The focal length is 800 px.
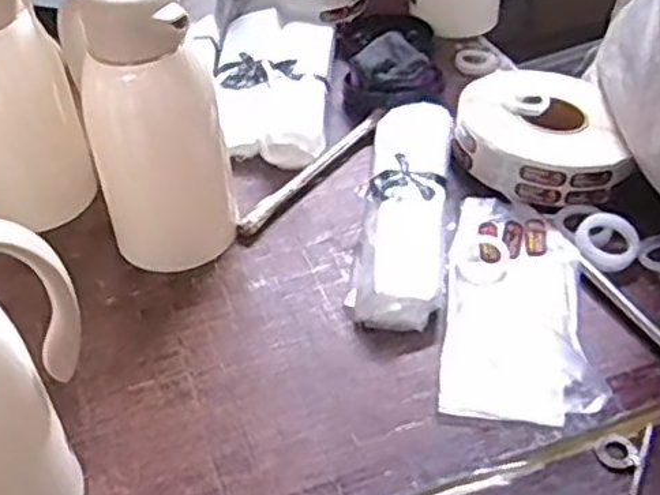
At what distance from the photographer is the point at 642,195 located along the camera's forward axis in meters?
0.84

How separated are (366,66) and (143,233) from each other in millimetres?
392

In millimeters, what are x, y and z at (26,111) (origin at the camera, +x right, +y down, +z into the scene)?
(-318, -143, 812)

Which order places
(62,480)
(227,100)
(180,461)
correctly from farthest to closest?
(227,100) > (180,461) > (62,480)

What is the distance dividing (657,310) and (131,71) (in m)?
0.53

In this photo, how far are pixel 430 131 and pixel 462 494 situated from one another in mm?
449

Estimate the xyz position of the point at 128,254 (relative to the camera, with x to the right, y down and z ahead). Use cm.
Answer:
(-21.0, 0.7, 82.2)

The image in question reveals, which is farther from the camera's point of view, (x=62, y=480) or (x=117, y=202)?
(x=117, y=202)

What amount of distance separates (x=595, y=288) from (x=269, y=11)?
2.024 feet

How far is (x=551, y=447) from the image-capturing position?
2.172 ft

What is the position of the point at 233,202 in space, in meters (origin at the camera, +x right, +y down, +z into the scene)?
(-0.103, -0.049, 0.847)

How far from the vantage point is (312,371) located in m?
0.72

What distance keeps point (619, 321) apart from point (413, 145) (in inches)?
12.05

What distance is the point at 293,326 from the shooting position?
758 mm

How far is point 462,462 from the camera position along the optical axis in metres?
0.65

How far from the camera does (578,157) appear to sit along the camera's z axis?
2.826 feet

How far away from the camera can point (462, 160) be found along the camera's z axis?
0.91m

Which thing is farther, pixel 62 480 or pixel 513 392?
pixel 513 392

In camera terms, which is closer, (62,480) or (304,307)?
(62,480)

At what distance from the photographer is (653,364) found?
0.72 metres

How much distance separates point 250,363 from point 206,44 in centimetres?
54.9

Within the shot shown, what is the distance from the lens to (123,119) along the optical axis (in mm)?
724

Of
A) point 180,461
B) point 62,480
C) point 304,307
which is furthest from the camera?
point 304,307
